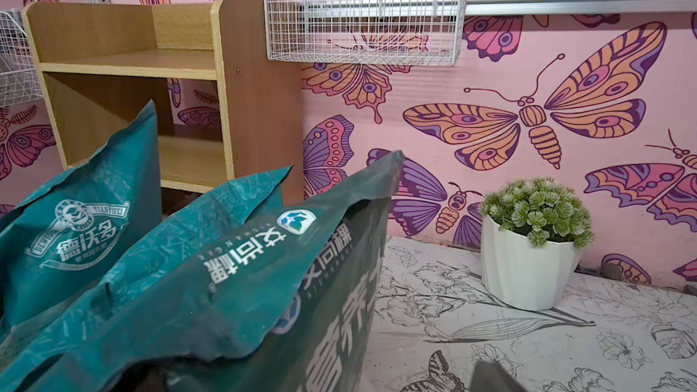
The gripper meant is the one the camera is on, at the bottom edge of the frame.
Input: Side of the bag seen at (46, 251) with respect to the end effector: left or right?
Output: left
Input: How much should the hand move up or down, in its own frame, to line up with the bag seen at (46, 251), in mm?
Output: down by 55 millimeters
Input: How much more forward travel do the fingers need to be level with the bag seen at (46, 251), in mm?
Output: 126 millimeters
